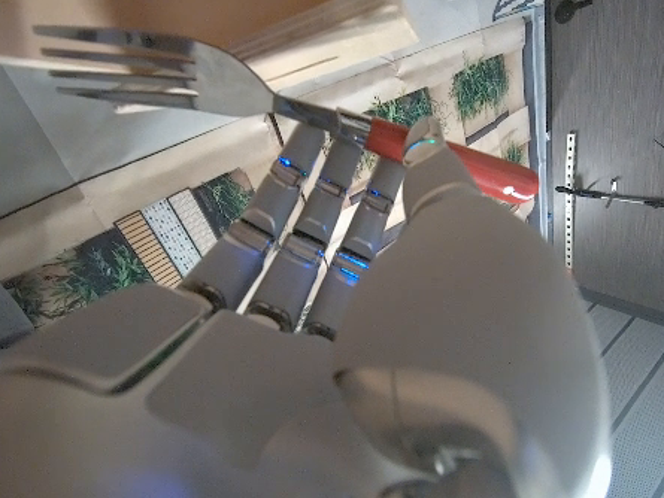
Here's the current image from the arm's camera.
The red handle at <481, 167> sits 14.6 centimetres from the camera.
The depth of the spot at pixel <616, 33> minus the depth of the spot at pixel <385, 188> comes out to 118.2 centimetres.
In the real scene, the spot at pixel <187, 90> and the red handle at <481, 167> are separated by 12.8 centimetres, point to point.
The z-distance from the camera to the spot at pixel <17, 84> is 37.9 centimetres.
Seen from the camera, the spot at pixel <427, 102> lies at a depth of 60.4 centimetres.
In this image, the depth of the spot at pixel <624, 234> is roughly 159.8 centimetres.
